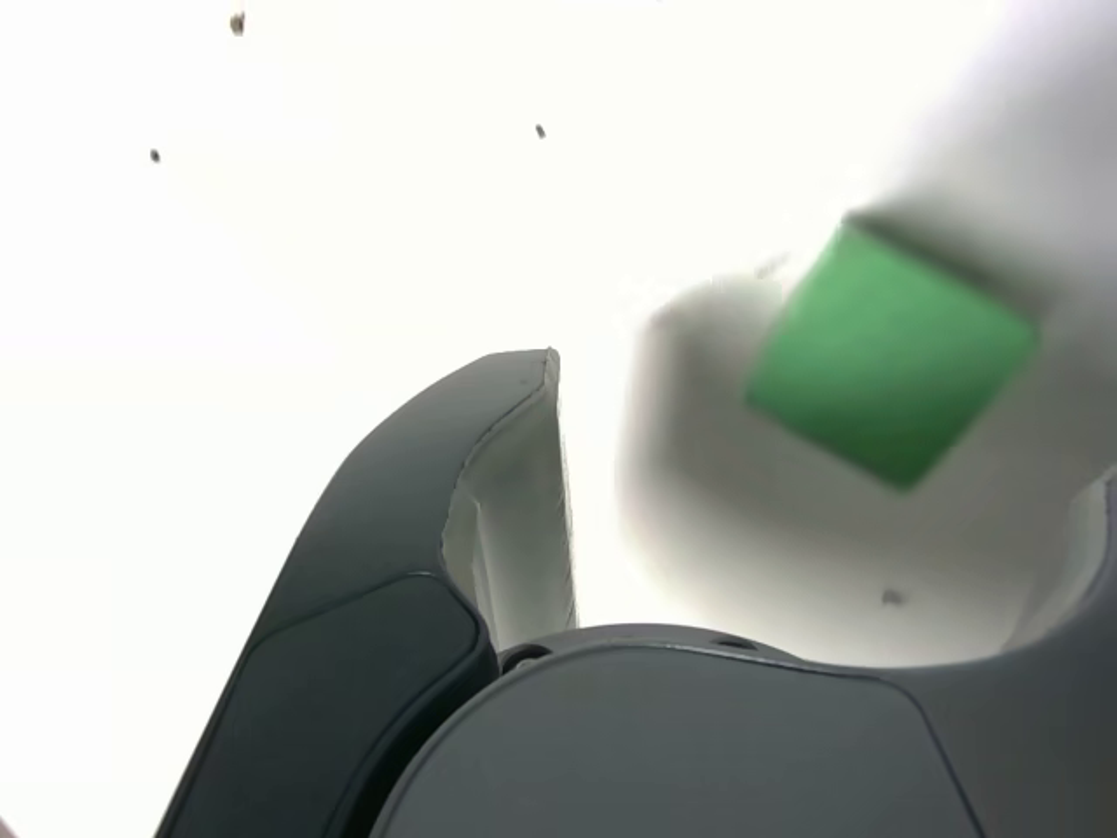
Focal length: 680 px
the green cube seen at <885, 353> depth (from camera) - 5.2 in
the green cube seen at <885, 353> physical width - 1.6 in
